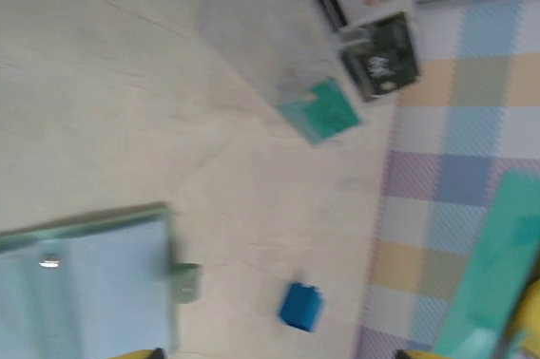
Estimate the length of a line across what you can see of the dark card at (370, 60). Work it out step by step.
Real span: about 5.8 cm
Edge pixels: (346, 68), (412, 47)
Span in pixels = sqrt((412 - 346)^2 + (68 - 47)^2) = 69 px
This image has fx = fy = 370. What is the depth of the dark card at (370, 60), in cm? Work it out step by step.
Distance from the camera = focal length * real span / span in pixels = 370 * 5.8 / 69 = 31.1 cm
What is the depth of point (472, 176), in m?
0.653
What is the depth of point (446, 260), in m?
0.668
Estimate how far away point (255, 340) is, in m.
0.363
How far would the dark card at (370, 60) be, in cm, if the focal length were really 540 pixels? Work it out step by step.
Distance from the camera = focal length * real span / span in pixels = 540 * 5.8 / 69 = 45.4 cm
